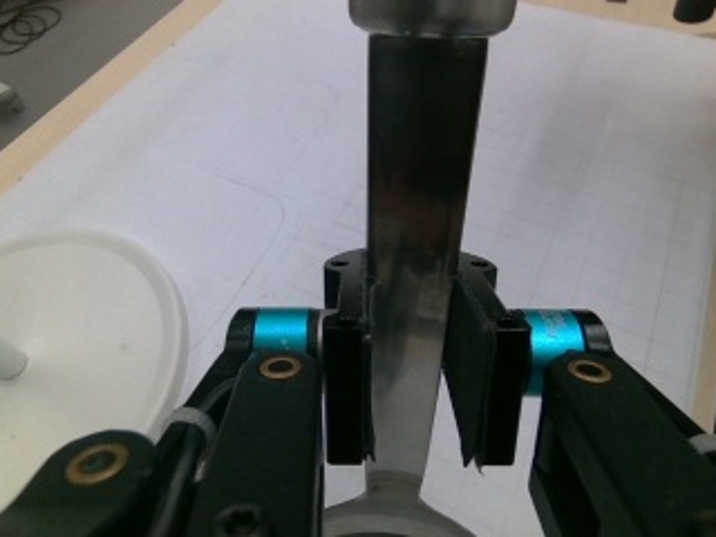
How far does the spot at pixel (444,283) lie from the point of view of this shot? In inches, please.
Depth: 3.6 in.
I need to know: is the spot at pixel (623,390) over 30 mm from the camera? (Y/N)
Y.
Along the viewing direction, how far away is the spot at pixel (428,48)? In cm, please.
Roughly 7.1 cm from the viewpoint.
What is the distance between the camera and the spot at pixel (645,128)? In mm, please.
Around 385 mm.
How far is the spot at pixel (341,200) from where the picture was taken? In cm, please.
The spot at pixel (341,200) sits about 36.2 cm away.
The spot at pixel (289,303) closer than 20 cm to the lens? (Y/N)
N.
